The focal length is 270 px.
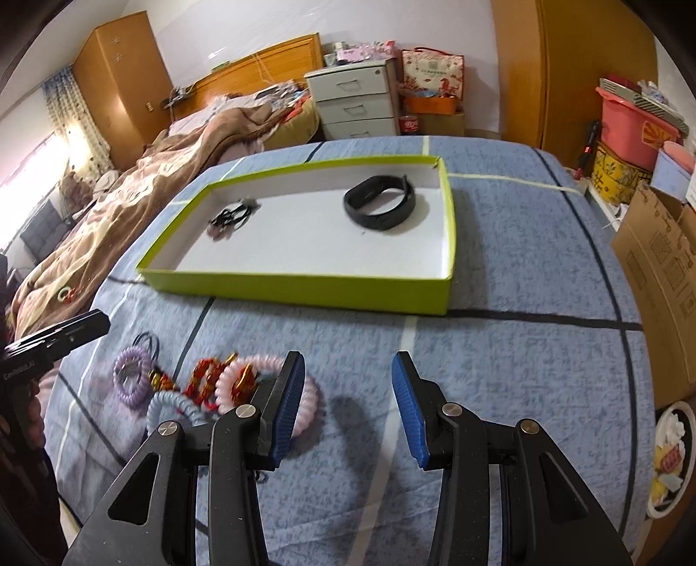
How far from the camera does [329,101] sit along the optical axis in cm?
107.2

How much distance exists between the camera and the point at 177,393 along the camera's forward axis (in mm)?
131

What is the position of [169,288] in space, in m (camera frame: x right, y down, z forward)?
(-0.163, -0.004, 0.209)

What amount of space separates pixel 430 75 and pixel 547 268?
1.495 m

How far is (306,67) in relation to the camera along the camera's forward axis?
1.195 m

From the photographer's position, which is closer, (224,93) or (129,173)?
(129,173)

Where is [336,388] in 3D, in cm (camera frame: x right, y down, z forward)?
(-0.5, 5.1, 13.8)

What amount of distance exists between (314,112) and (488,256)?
1330 mm

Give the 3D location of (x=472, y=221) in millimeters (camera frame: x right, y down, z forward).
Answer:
(102, -58, 195)

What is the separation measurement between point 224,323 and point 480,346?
6.70 inches

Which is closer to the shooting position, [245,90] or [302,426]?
[302,426]

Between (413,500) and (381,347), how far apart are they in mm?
85

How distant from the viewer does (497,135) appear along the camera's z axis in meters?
1.289

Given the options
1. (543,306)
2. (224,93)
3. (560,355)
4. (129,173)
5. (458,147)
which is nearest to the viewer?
(560,355)

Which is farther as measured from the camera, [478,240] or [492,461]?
[478,240]

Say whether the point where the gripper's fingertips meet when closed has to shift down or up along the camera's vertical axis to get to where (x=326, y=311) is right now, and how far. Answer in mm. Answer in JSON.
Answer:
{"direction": "up", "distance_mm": 25}

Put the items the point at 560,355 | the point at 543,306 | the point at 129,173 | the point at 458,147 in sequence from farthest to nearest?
the point at 129,173 → the point at 458,147 → the point at 543,306 → the point at 560,355

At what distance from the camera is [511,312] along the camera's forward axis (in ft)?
0.458

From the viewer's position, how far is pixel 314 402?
12.9 cm

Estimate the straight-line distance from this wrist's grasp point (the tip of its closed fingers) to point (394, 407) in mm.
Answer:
32

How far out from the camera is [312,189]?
0.266 metres

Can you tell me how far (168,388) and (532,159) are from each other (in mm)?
424

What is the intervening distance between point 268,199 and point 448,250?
0.706 ft

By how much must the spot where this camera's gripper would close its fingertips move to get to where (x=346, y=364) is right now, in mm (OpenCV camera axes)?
(-1, 3, 17)

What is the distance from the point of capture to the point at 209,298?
0.664 ft

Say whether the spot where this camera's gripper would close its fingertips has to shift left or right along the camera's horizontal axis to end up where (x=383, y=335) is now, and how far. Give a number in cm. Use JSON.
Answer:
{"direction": "right", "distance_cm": 2.0}

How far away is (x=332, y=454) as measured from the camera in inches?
4.55
